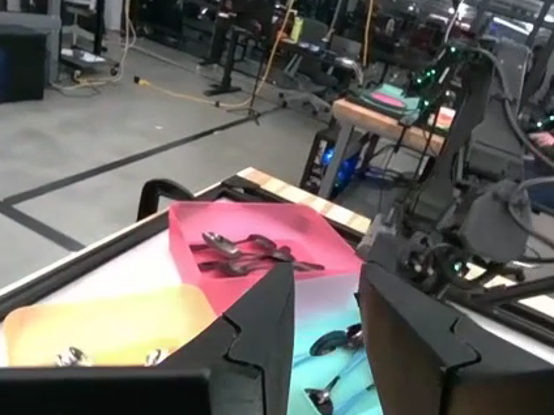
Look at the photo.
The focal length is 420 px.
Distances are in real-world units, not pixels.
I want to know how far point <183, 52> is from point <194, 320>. My estimate is 5.5 m.
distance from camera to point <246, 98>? Point <246, 98> sits about 4.7 m away.
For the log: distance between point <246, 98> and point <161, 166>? My estimate is 2.2 m.
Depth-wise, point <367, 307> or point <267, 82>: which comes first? It looks like point <367, 307> is nearer.
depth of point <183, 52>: The depth is 5.5 m.
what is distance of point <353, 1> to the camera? About 4.3 m from the camera.
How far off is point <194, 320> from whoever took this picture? Estimated at 0.5 m.
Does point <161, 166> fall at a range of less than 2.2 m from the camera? no
